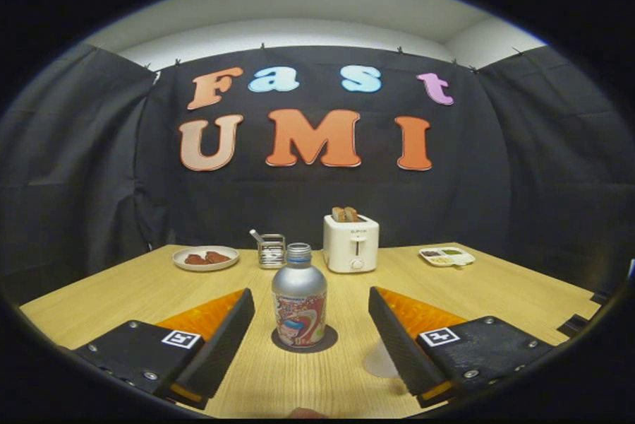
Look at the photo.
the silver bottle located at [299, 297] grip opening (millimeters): 64
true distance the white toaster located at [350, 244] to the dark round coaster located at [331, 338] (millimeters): 276
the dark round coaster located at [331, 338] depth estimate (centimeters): 29.3
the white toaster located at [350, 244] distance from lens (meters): 0.527
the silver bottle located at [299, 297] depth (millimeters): 252
